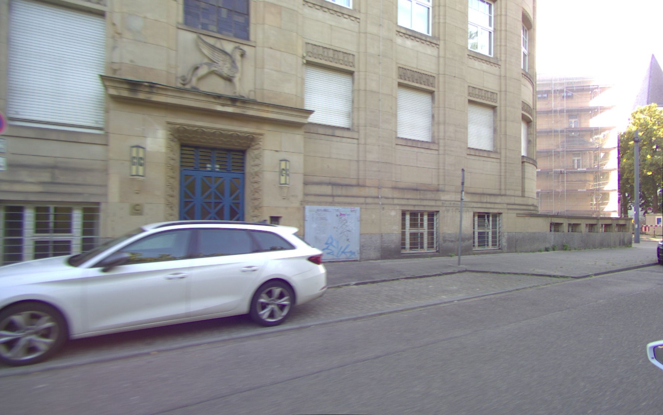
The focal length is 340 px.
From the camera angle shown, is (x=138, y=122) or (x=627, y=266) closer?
(x=138, y=122)

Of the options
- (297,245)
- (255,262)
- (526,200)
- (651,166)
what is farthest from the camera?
(651,166)

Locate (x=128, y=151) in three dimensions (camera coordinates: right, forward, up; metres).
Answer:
(-4.58, 7.59, 1.24)

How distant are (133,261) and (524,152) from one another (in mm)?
16790

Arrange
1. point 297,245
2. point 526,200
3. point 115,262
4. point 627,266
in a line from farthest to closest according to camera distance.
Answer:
point 526,200 > point 627,266 > point 297,245 > point 115,262

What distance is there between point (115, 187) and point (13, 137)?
2.02 meters

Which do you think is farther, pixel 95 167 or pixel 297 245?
pixel 95 167

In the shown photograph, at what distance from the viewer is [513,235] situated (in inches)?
550

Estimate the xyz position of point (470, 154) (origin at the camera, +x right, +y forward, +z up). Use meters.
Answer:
(5.26, 13.10, 2.05)

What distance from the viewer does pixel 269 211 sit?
909cm

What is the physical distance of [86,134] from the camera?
7.44m

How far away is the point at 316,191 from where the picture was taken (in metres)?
9.88

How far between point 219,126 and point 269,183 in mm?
1837

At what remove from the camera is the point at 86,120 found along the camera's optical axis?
25.2 ft

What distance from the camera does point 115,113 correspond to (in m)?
7.52

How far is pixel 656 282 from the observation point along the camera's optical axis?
8023 mm

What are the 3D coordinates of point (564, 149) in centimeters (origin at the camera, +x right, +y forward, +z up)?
(2401, 3544, 601)

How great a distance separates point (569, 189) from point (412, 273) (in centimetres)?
3441

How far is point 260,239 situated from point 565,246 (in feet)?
51.9

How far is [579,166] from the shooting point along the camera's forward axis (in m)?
34.2

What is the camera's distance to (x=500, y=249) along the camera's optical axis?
13.6 meters

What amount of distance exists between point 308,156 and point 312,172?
458mm

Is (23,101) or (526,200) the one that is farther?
(526,200)
